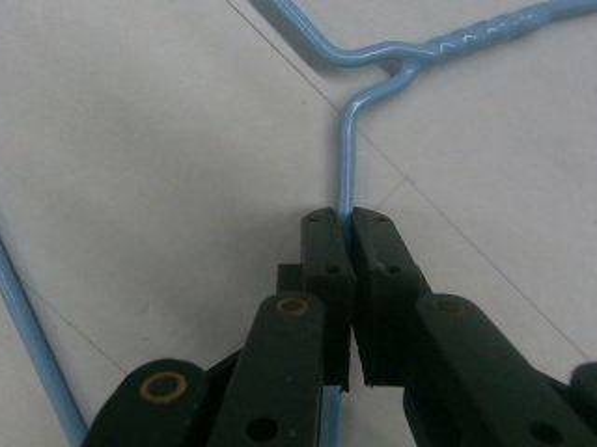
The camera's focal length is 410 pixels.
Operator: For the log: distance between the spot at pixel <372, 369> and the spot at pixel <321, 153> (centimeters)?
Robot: Approximately 5.5 centimeters.
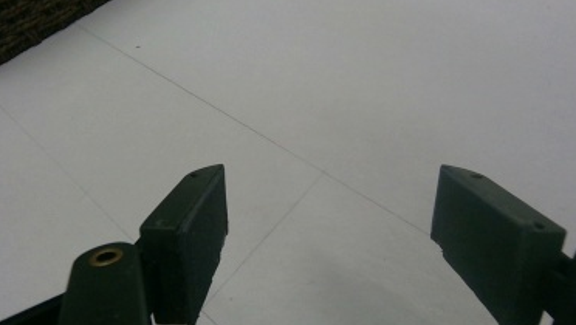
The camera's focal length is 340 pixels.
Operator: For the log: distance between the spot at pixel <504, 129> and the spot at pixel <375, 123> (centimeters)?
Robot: Approximately 7.2 centimeters.
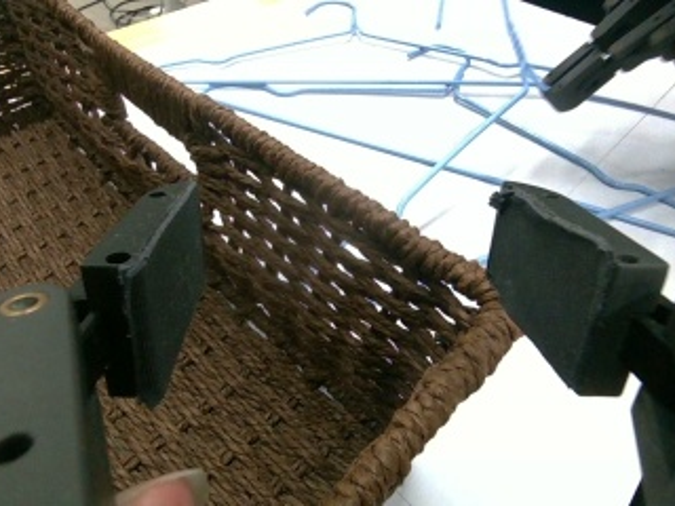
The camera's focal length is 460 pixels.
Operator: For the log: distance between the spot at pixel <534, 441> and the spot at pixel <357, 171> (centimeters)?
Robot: Approximately 20.6 centimeters.
